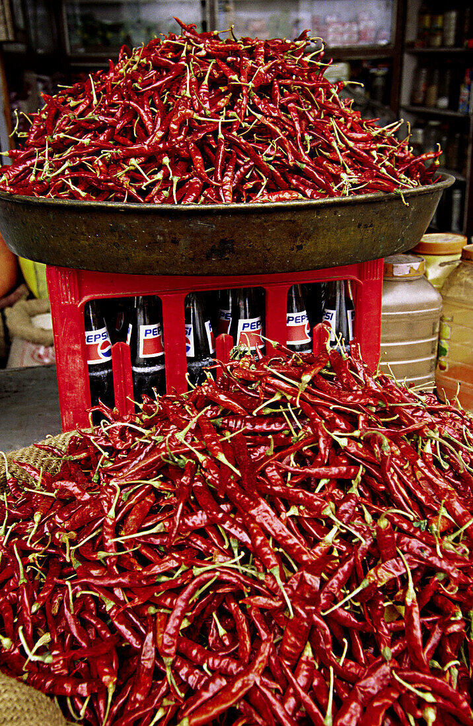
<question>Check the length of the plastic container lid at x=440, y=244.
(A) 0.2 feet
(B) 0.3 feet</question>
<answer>B</answer>
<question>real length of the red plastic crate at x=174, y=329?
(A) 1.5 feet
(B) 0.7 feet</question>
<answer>A</answer>
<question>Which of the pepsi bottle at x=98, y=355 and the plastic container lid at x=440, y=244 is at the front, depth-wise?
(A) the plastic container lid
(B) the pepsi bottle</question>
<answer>B</answer>
